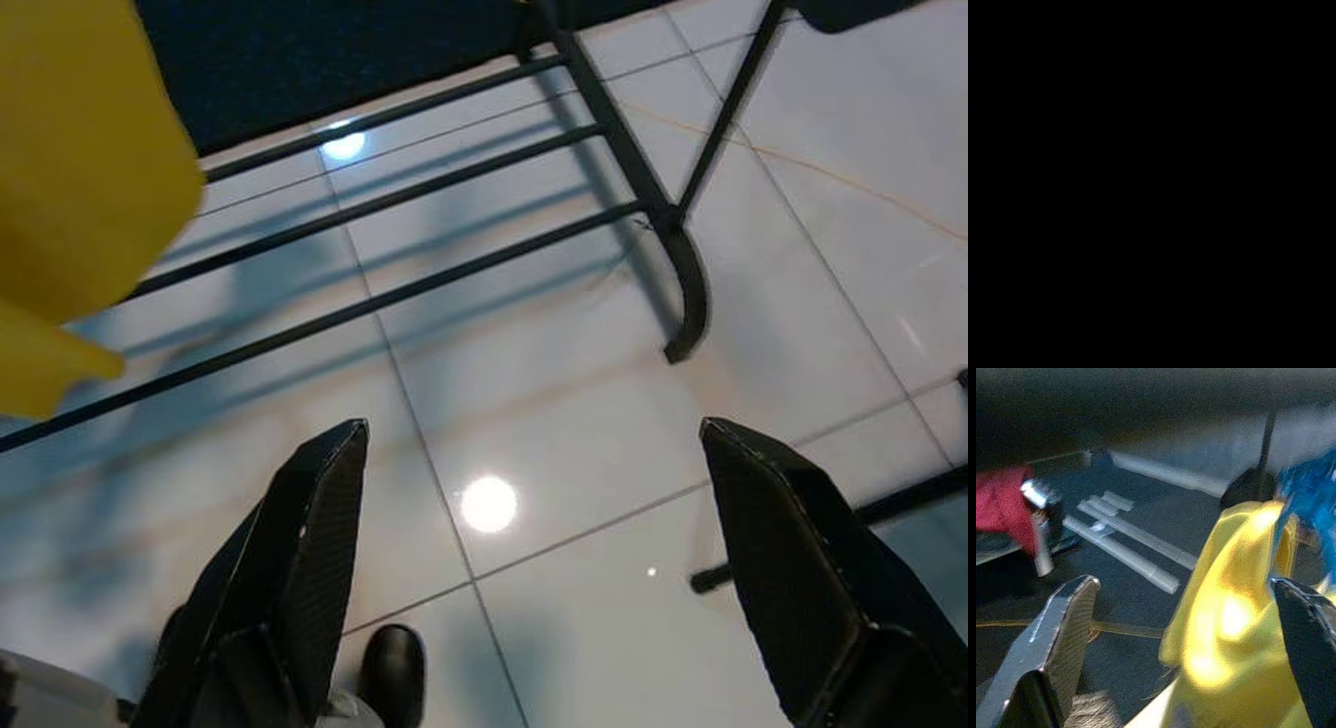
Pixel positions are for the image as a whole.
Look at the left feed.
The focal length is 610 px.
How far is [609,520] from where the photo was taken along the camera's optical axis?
65.6cm

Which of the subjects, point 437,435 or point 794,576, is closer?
point 794,576

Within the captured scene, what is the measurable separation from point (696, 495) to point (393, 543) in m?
0.334

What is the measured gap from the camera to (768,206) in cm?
80.3

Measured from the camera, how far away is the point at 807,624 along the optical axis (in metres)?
0.077

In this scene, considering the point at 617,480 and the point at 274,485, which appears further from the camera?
the point at 617,480

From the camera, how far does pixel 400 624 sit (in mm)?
623

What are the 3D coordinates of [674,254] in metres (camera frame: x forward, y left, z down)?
(0.630, -0.193, -0.102)

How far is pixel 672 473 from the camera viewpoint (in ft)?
2.207

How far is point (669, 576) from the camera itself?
64.0 cm

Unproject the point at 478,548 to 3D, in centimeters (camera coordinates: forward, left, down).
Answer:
(64.8, 0.8, 20.7)

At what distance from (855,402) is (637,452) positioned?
0.874ft

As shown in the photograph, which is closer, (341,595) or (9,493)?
(341,595)

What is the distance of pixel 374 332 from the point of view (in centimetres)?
73.6

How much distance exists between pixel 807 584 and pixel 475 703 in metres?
0.612

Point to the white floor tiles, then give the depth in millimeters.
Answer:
[500, 395], 705 millimeters

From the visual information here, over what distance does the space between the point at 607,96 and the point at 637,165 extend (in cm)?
10.3

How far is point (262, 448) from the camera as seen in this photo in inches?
27.01
